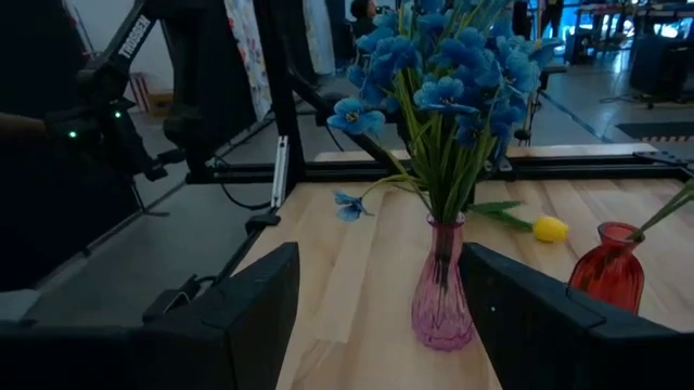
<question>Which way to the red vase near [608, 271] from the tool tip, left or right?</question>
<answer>right</answer>
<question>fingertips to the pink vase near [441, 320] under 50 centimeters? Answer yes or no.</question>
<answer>yes</answer>
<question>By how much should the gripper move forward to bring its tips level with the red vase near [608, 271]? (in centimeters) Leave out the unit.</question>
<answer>19</answer>
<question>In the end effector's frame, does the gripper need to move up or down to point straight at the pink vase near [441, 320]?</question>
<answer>down</answer>
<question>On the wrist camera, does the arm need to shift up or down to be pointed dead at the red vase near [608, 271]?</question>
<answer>down</answer>
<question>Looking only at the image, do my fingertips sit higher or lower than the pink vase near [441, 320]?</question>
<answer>higher</answer>
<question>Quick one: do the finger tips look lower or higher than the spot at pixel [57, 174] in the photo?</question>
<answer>lower</answer>
